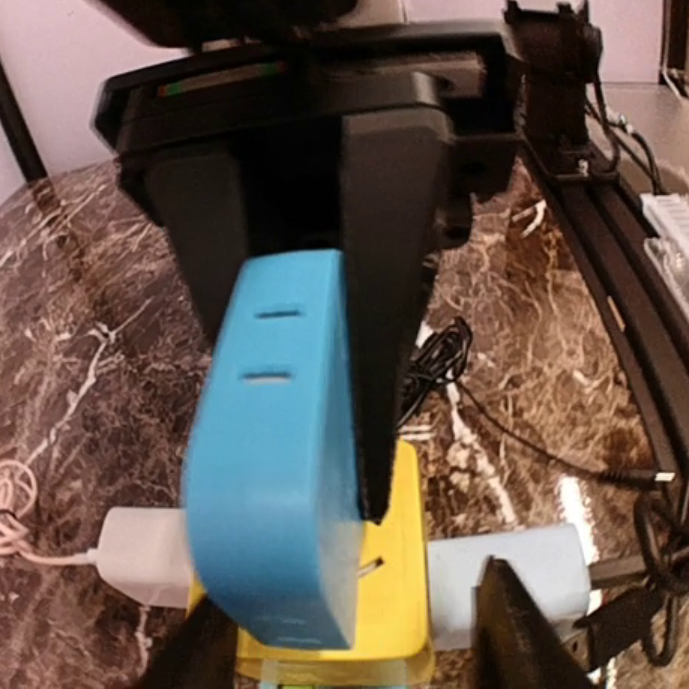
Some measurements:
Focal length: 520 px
Using the camera on the wrist, should the hand be nudged up or down to point right at the yellow block seen at (x=394, y=652)? Reply in plain English.
=> Down.
what's the side-to-side gap from the fingers to the yellow block seen at (x=394, y=652)
In centimeters, please. Reply in plain English.
=> 1.4 centimetres to the right to line up with the yellow block seen at (x=394, y=652).
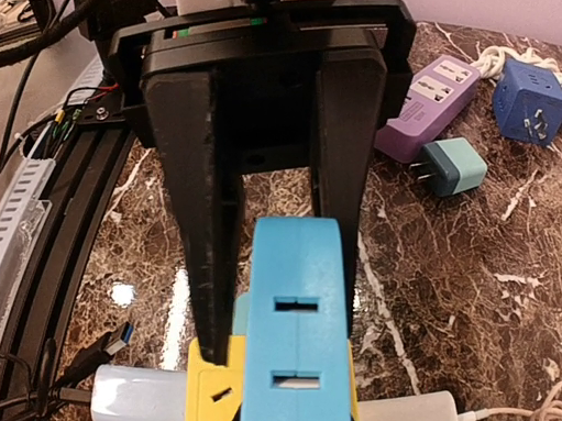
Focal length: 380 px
Using the camera on the wrist, should the hand be nudged up or down to point right at the dark-blue cube plug seen at (x=530, y=102)? Reply in plain English.
=> Up.
what's the side-to-side gap from the fingers to the teal plug seen at (x=454, y=168)
In centimeters, please. Reply in plain English.
=> 12.2 centimetres to the right to line up with the teal plug seen at (x=454, y=168).
